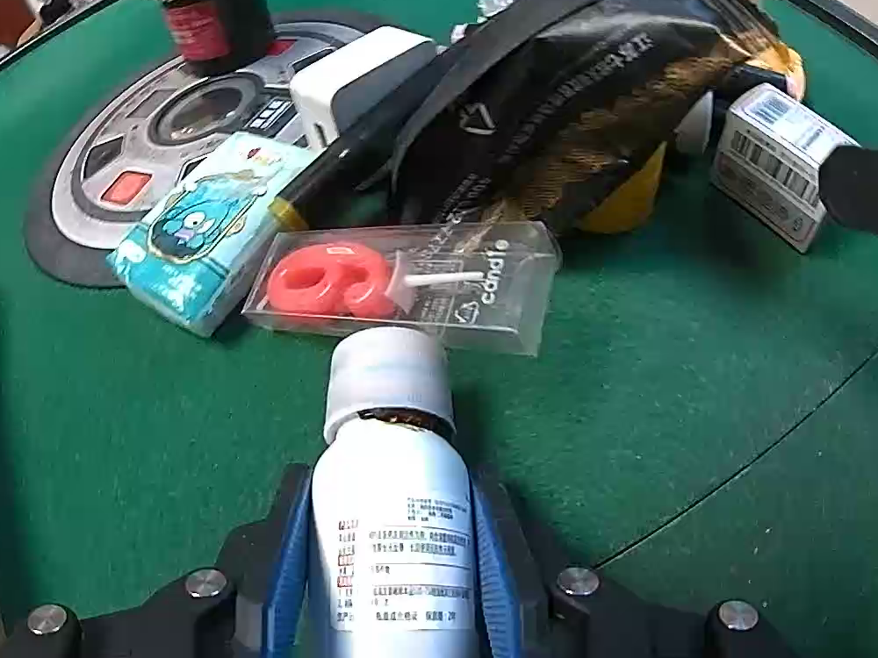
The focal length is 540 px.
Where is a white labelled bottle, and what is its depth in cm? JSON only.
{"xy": [394, 565], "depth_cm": 9.0}
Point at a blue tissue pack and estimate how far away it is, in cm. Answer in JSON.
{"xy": [201, 240], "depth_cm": 16.8}
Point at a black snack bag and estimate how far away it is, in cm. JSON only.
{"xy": [570, 100], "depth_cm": 10.7}
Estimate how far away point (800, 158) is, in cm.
12.5
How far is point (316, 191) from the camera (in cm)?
16.5
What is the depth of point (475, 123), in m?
0.123
